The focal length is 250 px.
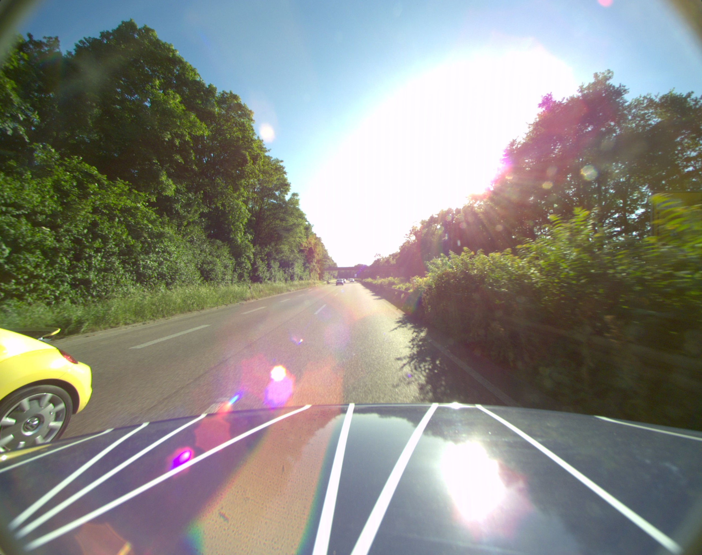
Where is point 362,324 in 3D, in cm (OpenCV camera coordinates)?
(35, 157, 881)

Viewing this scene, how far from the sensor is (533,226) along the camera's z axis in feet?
91.3

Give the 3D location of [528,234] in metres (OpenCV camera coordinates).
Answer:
(19.79, -5.19, 27.69)

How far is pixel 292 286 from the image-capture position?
35181 millimetres

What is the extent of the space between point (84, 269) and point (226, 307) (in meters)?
7.04

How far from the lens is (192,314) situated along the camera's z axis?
12.7 metres

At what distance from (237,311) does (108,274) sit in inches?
222

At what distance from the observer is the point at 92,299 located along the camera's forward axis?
1017cm

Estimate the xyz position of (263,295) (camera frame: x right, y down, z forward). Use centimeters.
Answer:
(-832, 143, 2317)

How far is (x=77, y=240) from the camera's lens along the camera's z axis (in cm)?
973

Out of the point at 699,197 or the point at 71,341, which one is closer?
the point at 71,341

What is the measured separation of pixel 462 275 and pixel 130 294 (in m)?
12.1

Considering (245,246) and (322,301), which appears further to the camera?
(245,246)

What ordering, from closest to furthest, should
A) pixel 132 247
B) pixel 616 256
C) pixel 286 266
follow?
1. pixel 616 256
2. pixel 132 247
3. pixel 286 266

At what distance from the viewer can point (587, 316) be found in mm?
2981

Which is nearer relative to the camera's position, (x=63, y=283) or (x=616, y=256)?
(x=616, y=256)

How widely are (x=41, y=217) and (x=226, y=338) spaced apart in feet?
29.4

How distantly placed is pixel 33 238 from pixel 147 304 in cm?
380

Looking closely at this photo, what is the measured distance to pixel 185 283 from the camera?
16.6 m

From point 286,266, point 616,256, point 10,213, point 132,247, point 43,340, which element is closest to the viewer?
point 616,256

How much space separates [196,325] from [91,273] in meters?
5.07

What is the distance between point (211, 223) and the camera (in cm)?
2764

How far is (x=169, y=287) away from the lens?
47.2 feet
